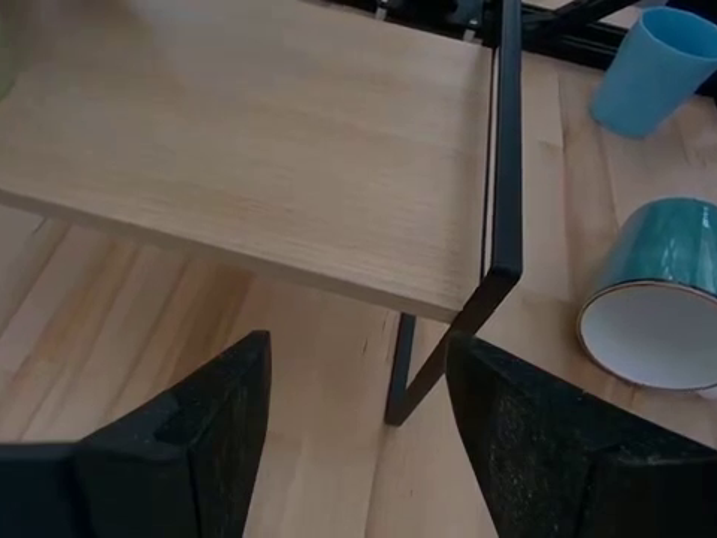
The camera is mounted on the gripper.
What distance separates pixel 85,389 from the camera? Maybe 28.9 centimetres.
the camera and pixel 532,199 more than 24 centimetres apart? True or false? True
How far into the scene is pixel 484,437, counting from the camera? About 8.9 centimetres.
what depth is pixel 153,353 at Estimated at 31.0 centimetres.
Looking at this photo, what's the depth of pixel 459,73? 28.9 centimetres.
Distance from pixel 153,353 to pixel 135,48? Approximately 18.5 centimetres.
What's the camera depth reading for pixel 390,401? Roughly 32.2 centimetres.
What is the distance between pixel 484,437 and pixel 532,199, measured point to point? About 40.3 centimetres.
